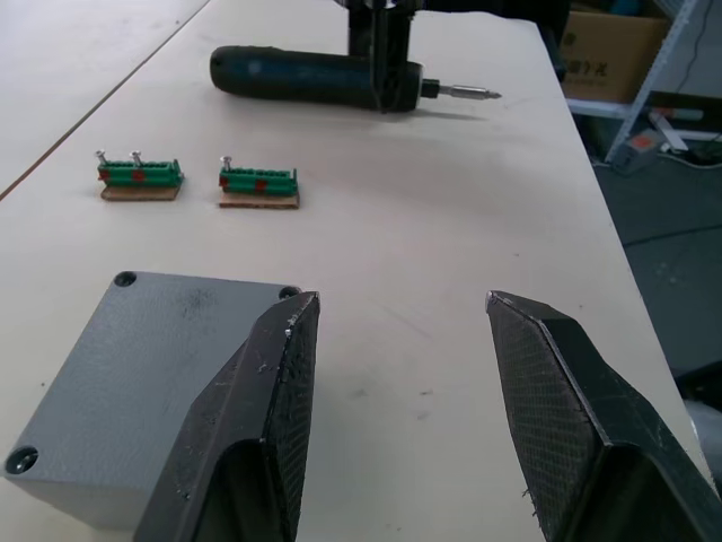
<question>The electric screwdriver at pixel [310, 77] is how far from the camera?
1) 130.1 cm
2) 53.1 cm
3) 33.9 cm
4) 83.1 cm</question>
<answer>3) 33.9 cm</answer>
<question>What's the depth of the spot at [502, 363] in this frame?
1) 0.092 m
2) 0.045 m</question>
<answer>1) 0.092 m</answer>
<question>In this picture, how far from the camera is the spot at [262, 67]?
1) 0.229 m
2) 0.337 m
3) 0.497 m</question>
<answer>2) 0.337 m</answer>
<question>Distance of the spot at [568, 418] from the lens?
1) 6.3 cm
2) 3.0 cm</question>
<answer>1) 6.3 cm</answer>
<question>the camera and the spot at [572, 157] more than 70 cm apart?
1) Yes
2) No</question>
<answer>2) No</answer>
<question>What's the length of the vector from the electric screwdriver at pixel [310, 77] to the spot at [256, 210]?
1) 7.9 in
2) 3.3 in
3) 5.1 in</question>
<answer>3) 5.1 in</answer>
